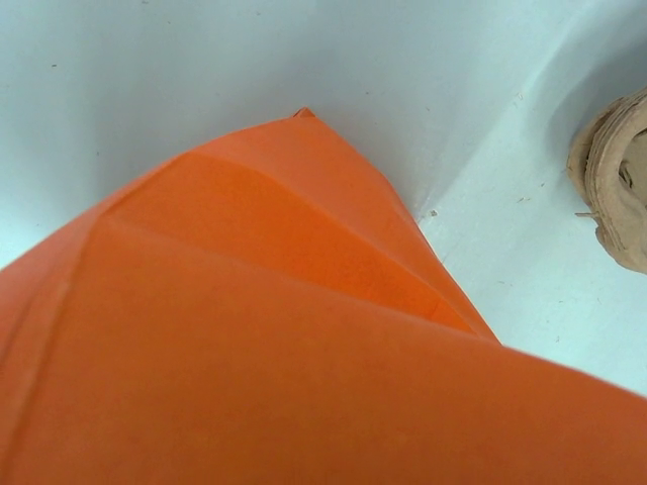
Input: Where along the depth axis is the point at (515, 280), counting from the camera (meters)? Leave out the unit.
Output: 0.283
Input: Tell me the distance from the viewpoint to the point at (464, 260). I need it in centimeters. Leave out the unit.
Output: 27.8
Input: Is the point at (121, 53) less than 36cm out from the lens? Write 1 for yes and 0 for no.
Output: 1
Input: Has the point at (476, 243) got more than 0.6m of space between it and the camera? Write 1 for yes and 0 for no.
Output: 0
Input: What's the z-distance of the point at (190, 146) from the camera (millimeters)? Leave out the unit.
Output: 255
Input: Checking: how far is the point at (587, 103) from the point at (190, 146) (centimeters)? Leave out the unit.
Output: 24.7
